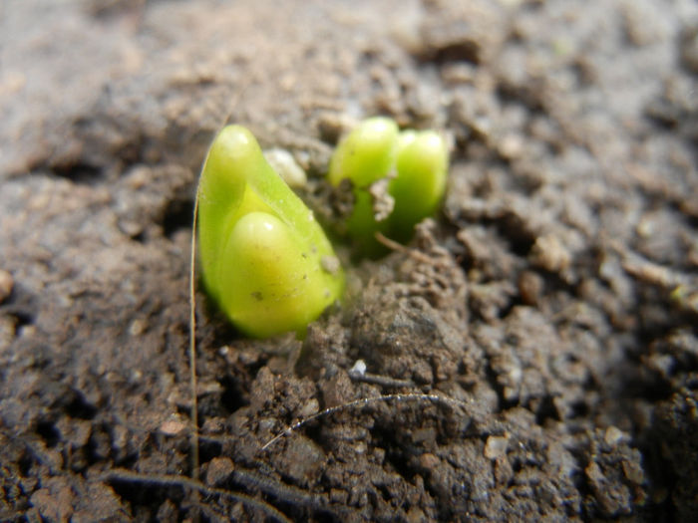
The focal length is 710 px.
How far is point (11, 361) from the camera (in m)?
0.066
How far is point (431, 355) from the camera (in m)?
0.065
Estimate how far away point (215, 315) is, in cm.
7.0
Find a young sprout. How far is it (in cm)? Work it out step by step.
Location: (260, 243)
Opposite edges: (218, 133), (298, 333)
Size in the image = √((298 − 218)² + (333 − 133)²) = 215 px
Real size ≈ 1.9 cm
Distance from the camera = focal length × real size / size in the image = 710 × 1.9 / 215 = 6.3 cm
